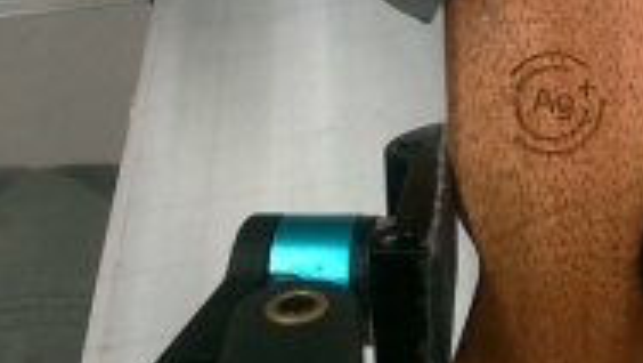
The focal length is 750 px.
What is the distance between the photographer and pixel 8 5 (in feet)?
4.822

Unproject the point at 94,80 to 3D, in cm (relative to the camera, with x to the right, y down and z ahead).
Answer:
(-35.8, -16.5, 129.6)

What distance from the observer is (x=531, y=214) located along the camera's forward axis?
0.078 meters

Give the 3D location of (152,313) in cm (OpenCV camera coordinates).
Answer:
(-4.1, 3.3, 20.0)

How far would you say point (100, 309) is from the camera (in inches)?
8.08

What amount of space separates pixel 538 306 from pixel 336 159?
0.140m

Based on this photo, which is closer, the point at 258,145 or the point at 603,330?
the point at 603,330

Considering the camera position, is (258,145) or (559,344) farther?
(258,145)

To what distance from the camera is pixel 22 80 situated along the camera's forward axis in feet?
4.374

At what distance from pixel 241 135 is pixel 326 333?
17.1 cm

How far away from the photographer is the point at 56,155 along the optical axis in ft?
3.981

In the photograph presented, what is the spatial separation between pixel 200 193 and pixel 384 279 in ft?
0.507

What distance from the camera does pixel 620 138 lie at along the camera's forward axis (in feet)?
0.247

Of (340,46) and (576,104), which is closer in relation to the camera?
(576,104)

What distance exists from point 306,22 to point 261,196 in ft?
0.241

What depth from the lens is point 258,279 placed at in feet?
0.266

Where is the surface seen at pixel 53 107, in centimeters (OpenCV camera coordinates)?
(-41.3, -11.8, 127.9)

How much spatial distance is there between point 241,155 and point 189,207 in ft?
0.069

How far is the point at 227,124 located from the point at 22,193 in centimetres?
11.9

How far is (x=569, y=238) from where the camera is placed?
0.078 metres

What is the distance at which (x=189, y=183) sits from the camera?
0.225 m
